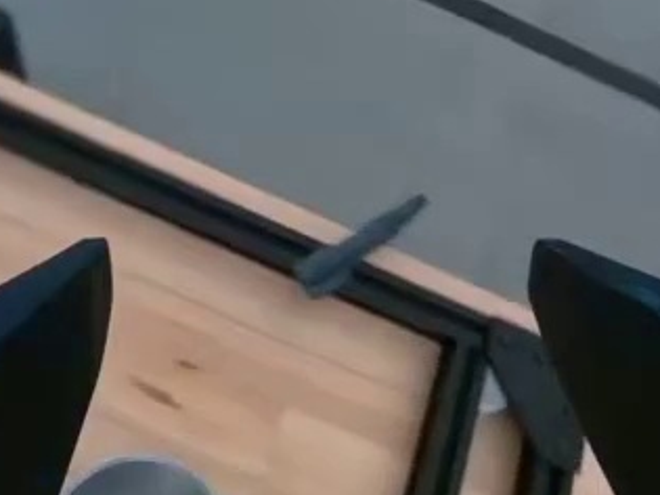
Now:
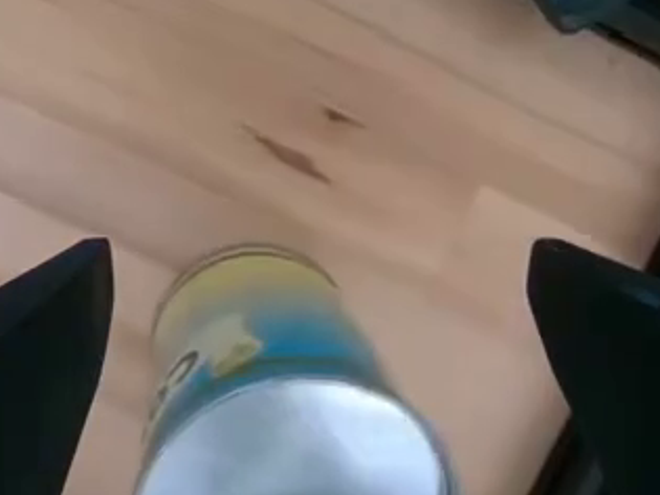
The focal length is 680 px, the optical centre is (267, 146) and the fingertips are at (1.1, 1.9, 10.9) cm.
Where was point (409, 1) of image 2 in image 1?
[223, 287]
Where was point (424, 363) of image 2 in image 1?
out of view
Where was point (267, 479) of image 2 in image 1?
out of view
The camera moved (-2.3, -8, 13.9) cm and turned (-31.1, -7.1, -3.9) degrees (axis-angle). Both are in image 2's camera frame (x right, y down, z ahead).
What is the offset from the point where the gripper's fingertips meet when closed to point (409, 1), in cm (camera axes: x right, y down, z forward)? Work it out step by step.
Same point in image 1: (223, 287)
Lens distortion: small
Corrected for the turn = (223, 287) rotated by (31.1, 7.1, 3.9) degrees = (313, -94)
Parallax in x = 313 − 409 = -96 px
Pixels from centre = 313 − 267 = 46 px
Depth = (focal length × move right − pixels from centre × move ahead) ÷ parallax = (680 × (-2.3) − 46 × 13.9) ÷ (-96) = (-1564 − 639.4) ÷ (-96) = -2203.4 ÷ (-96) = 23.0 cm
Right of the camera = (x − centre x) × depth ÷ focal length = (409 − 267) × 23.0 ÷ 680 = 4.8 cm
Down from the camera = (y − centre y) × depth ÷ focal length = (1 − 146) × 23.0 ÷ 680 = -4.9 cm
Offset = (right, down, depth) − fingertips = (4.8, -4.9, 23.0) − (1.1, 1.9, 10.9) = (3.7, -6.8, 12.1) cm
Would closing now pinch that exact spot? no
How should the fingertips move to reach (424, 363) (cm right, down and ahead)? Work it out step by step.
Same point in image 1: out of view, so can't triangulate
Estimated depth ≈ 24.5 cm
Right of the camera = (x − centre x) × depth ÷ focal length = (424 − 267) × 24.5 ÷ 680 = 5.7 cm
Down from the camera = (y − centre y) × depth ÷ focal length = (363 − 146) × 24.5 ÷ 680 = 7.8 cm
Offset = (right, down, depth) − fingertips = (5.7, 7.8, 24.5) − (1.1, 1.9, 10.9) = (4.6, 5.9, 13.6) cm
Would closing now pinch that exact spot? no
